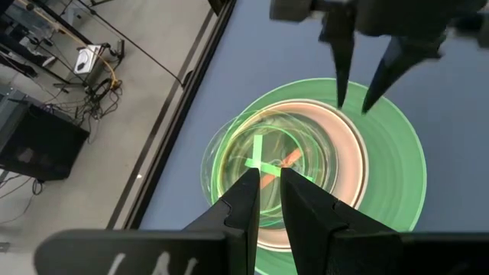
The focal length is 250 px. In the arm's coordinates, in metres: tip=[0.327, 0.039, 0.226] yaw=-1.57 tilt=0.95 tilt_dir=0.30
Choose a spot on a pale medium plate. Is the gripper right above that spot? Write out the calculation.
Pale medium plate: pixel (351, 165)
Going straight down, the gripper lands at: (330, 249)
Offset right in the image ≈ 0.041 m
Offset up in the image ≈ 0.078 m
Image right, in the arm's axes = (cos(yaw), sin(yaw)) = (cos(-1.57), sin(-1.57)) = (0.001, -1.000)
Image up, in the arm's axes = (-sin(yaw), cos(yaw)) = (1.000, 0.001)
Move = offset right · image right + offset up · image up = 0.041 · (0.001, -1.000) + 0.078 · (1.000, 0.001) = (0.078, -0.041) m
Target = tip + move = (0.327, 0.039) + (0.078, -0.041) = (0.405, -0.002) m
Distance to move = √(0.078² + (-0.041)²) = 0.088 m
Lined up (within 0.02 m)? 0.088 ≥ 0.02, so no
